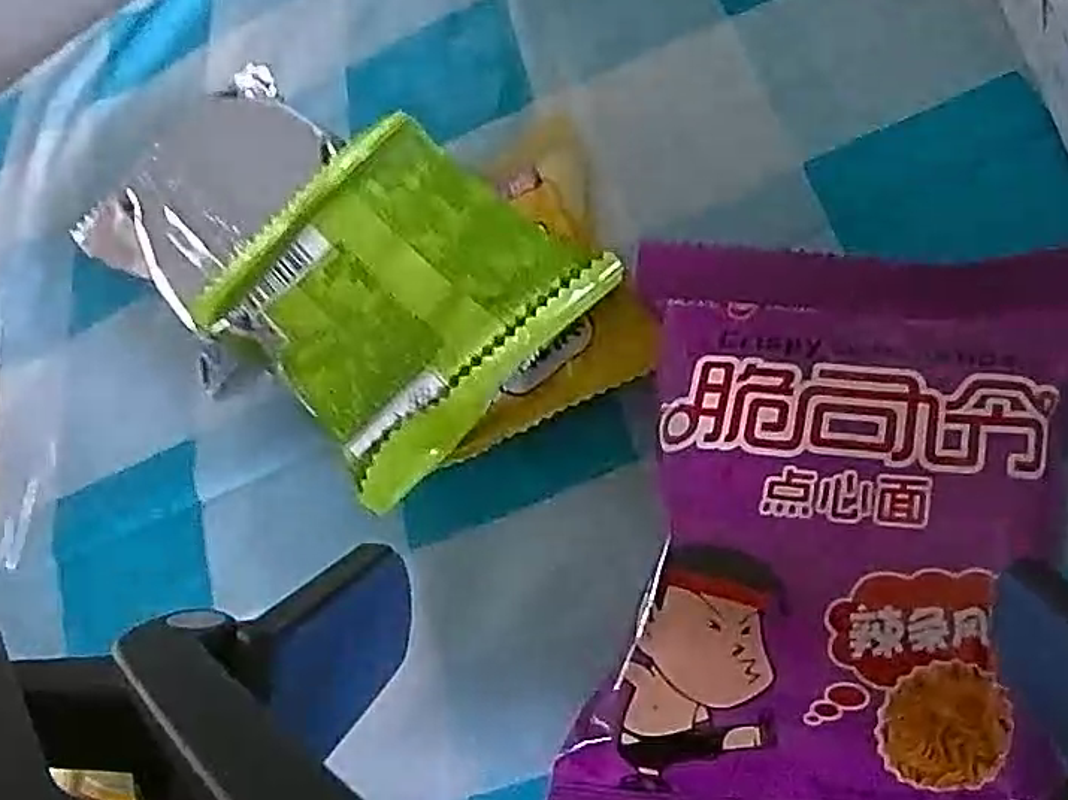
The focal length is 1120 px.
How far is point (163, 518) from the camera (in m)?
0.25
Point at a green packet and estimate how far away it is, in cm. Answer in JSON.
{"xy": [392, 287], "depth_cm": 22.6}
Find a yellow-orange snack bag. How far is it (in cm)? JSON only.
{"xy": [541, 173], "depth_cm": 27.1}
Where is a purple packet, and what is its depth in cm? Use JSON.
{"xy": [865, 436], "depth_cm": 18.2}
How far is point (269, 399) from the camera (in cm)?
26.2
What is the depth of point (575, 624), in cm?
21.3
